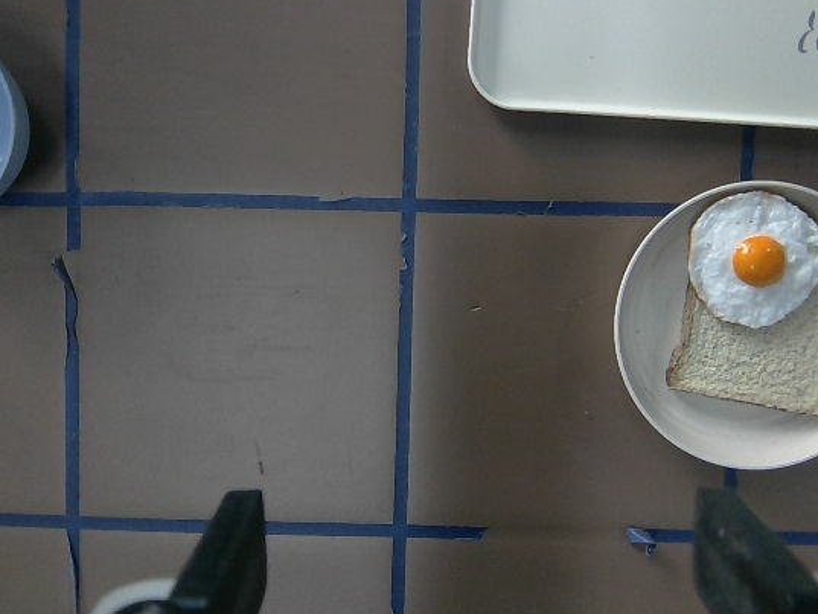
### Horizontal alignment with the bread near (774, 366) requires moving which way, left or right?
right

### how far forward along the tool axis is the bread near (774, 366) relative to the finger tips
32.9 centimeters

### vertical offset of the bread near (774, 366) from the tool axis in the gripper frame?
down by 5.7 centimeters

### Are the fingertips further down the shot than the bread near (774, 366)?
yes

